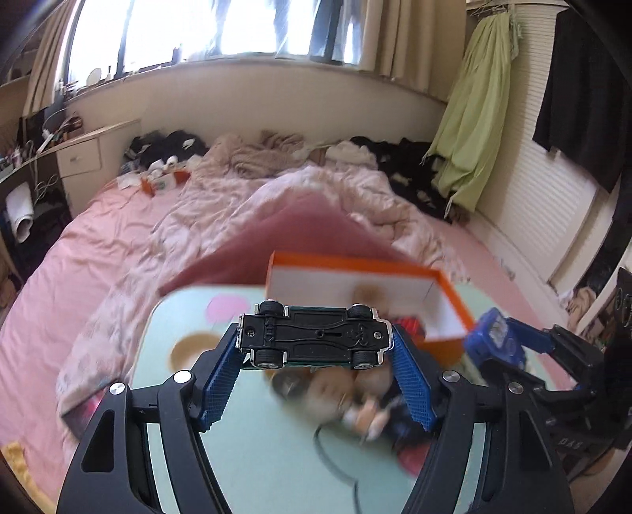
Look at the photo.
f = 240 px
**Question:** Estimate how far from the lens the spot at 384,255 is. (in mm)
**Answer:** 392 millimeters

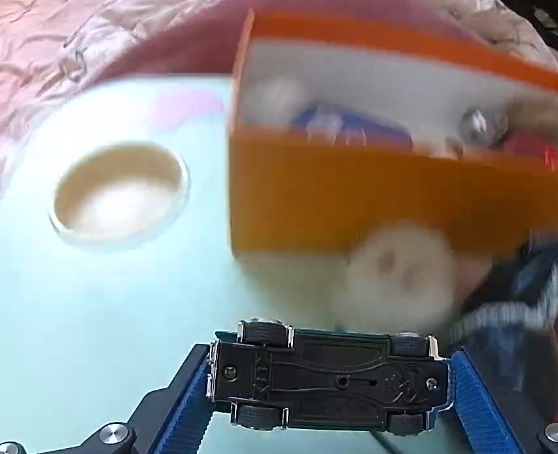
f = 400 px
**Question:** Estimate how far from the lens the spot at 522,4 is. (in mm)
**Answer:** 894 millimeters

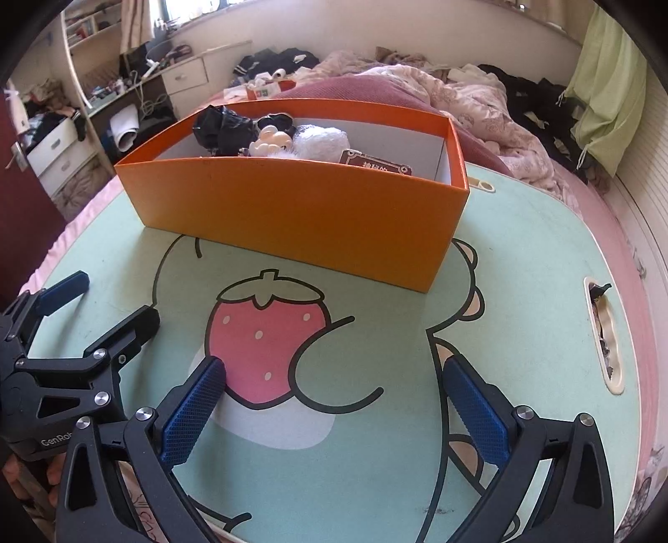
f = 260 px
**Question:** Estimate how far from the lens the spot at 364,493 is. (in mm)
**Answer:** 79 millimeters

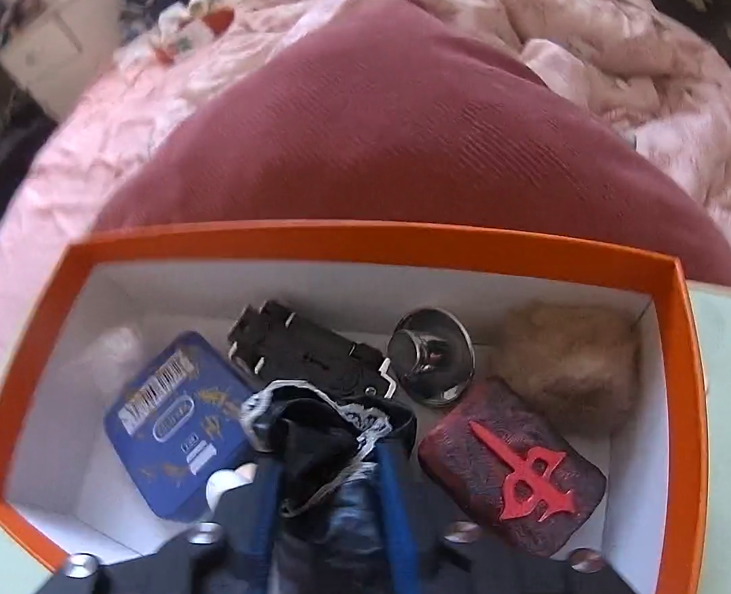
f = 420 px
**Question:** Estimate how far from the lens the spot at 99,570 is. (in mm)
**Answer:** 54 millimeters

